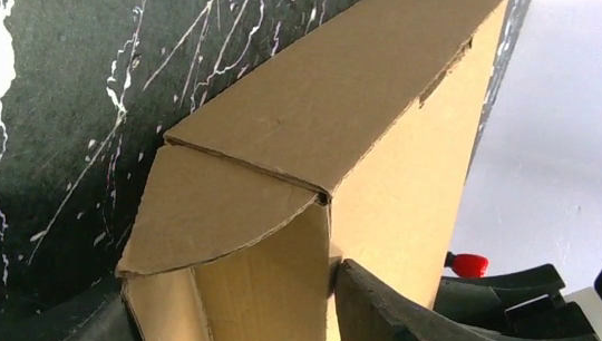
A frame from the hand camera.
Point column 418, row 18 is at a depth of 22.1 cm.
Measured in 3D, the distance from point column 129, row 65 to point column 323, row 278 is 8.0 cm.
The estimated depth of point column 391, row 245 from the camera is 19.1 cm.
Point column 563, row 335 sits 37.3 cm from the camera.
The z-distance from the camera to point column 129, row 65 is 13.2 cm.
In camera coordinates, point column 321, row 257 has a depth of 13.1 cm.
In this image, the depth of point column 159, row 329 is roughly 13.1 cm.
